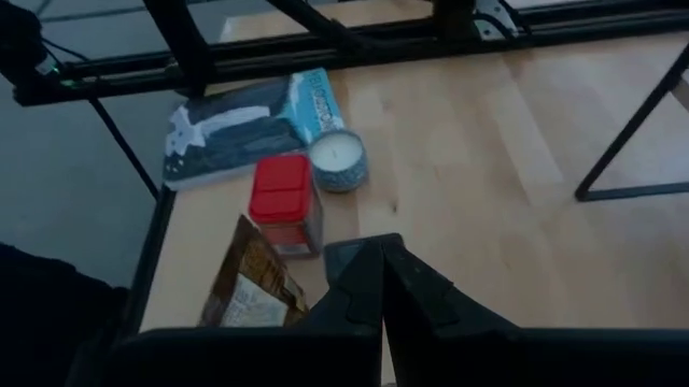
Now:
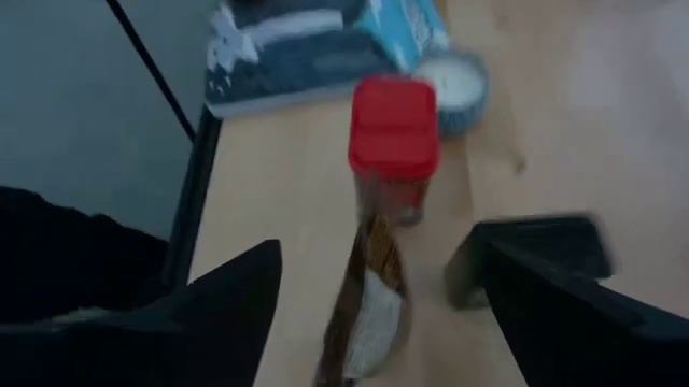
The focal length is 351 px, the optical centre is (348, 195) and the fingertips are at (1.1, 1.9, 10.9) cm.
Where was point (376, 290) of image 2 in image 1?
[254, 291]
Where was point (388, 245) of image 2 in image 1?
[264, 264]
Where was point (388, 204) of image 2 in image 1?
[283, 243]
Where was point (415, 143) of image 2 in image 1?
[292, 198]
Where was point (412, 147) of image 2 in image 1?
[290, 201]
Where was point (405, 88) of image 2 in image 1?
[288, 161]
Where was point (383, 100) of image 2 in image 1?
[274, 170]
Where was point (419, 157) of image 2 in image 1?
[293, 207]
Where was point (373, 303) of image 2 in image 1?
[249, 299]
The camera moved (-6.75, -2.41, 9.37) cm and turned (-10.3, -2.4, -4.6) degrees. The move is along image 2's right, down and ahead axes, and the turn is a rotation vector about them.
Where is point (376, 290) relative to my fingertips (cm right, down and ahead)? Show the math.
In image 1: (254, 291)
Lens distortion: small
Corrected for the turn = (254, 291) rotated by (10.3, 2.4, 4.6) degrees = (268, 218)
Shift in x = 268 - 376 = -108 px
Pixels from centre = 268 - 348 = -80 px
Depth = (focal length * move right - pixels from centre * move ahead) / shift = (351 * (-6.75) - (-80) * 9.37) / (-108) = (-2369.25 - (-749.6)) / (-108) = -1619.65 / (-108) = 15.0 cm
Right of the camera = (x - centre x) * depth / focal length = (376 - 348) * 15.0 / 351 = 1.2 cm
Down from the camera = (y - centre y) * depth / focal length = (290 - 195) * 15.0 / 351 = 4.1 cm
From the fingertips = (right, down, depth) - fingertips = (1.2, 4.1, 15.0) - (1.1, 1.9, 10.9) = (0.1, 2.2, 4.1) cm
Between the fingers? no
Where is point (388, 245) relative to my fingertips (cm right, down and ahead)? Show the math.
In image 1: (264, 264)
Lens distortion: small
Corrected for the turn = (264, 264) rotated by (10.3, 2.4, 4.6) degrees = (278, 194)
Shift in x = 278 - 388 = -110 px
Pixels from centre = 278 - 348 = -70 px
Depth = (focal length * move right - pixels from centre * move ahead) / shift = (351 * (-6.75) - (-70) * 9.37) / (-110) = (-2369.25 - (-655.9)) / (-110) = -1713.35 / (-110) = 15.6 cm
Right of the camera = (x - centre x) * depth / focal length = (388 - 348) * 15.6 / 351 = 1.8 cm
Down from the camera = (y - centre y) * depth / focal length = (245 - 195) * 15.6 / 351 = 2.2 cm
From the fingertips = (right, down, depth) - fingertips = (1.8, 2.2, 15.6) - (1.1, 1.9, 10.9) = (0.7, 0.3, 4.7) cm
Between the fingers? no
